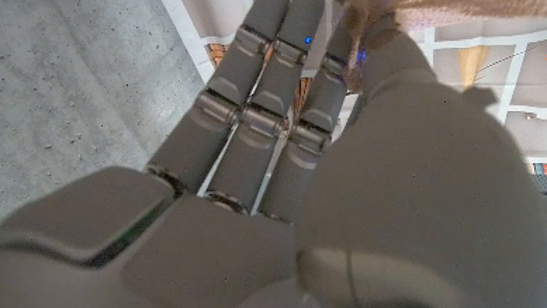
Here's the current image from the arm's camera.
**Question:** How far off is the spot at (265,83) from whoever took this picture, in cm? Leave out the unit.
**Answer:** 12.6

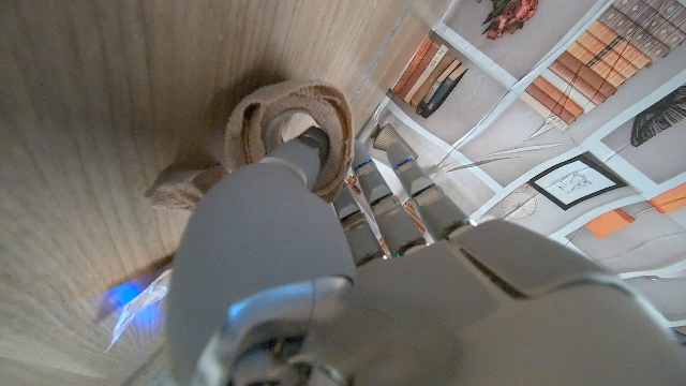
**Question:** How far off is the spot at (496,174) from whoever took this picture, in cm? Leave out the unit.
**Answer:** 56.2

